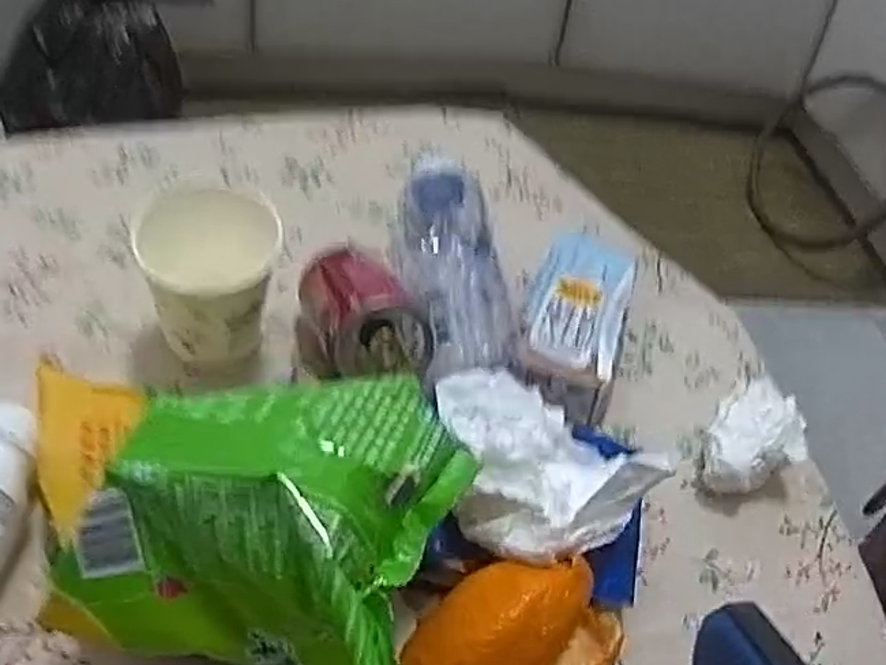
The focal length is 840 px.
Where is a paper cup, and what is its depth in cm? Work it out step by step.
Pixel: (210, 270)
Endpoints: (146, 286), (269, 286)
Apparent span = 269 - 146 = 123 px
Real span ~ 5.7 cm
Depth = focal length * real span / apparent span = 840 * 5.7 / 123 = 38.9 cm
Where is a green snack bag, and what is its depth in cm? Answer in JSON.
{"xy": [265, 529], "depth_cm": 27.6}
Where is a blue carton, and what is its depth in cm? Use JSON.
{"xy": [578, 311], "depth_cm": 44.9}
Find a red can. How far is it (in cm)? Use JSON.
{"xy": [353, 318], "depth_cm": 37.8}
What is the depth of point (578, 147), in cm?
105.4
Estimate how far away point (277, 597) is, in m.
0.283
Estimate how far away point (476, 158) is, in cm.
58.5
